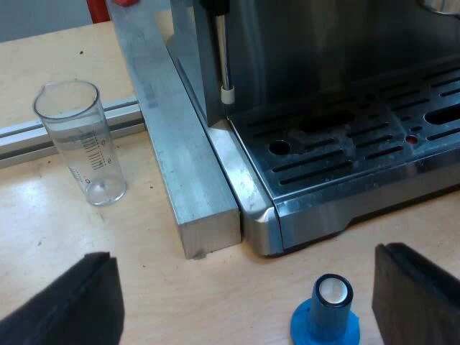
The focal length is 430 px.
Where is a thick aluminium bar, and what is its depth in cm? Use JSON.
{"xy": [180, 172], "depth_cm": 38.0}
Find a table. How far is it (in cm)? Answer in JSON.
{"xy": [50, 237], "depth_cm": 40.5}
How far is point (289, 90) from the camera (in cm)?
42.3
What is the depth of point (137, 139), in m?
0.488
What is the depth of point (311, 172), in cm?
36.5
